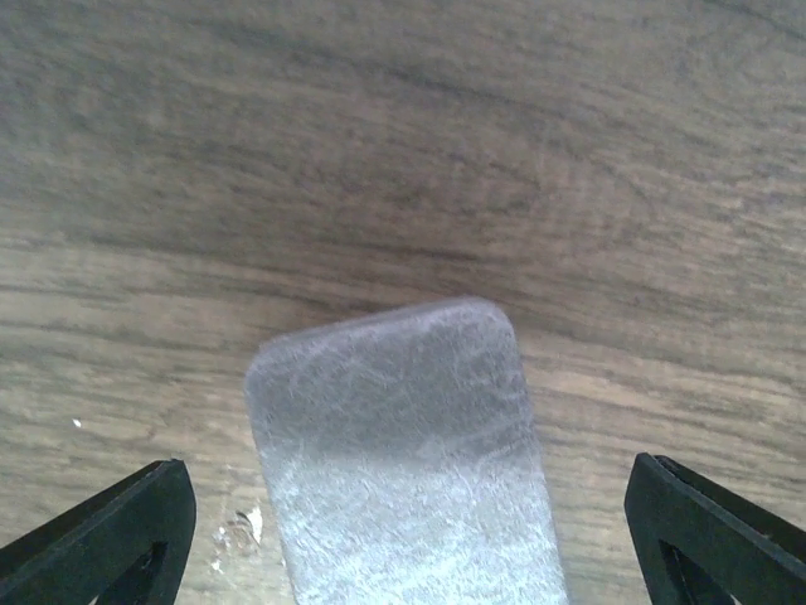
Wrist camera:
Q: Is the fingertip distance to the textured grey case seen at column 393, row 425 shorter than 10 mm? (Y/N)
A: N
